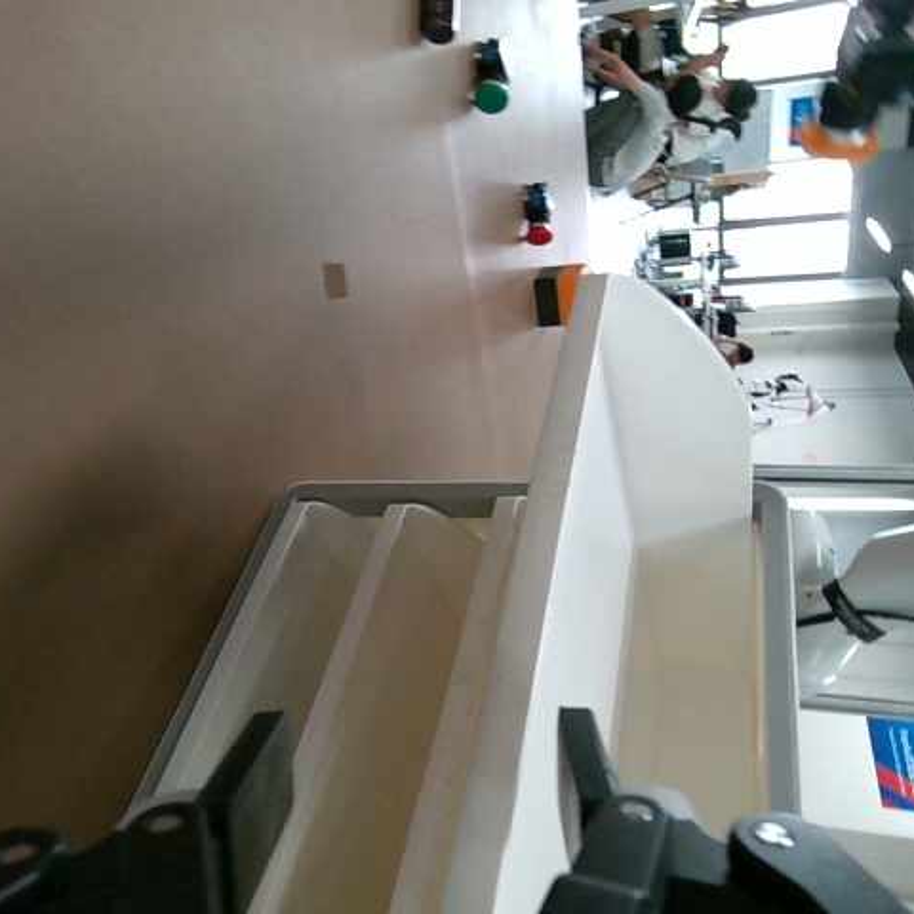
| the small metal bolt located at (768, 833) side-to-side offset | 5.3 centimeters to the right |
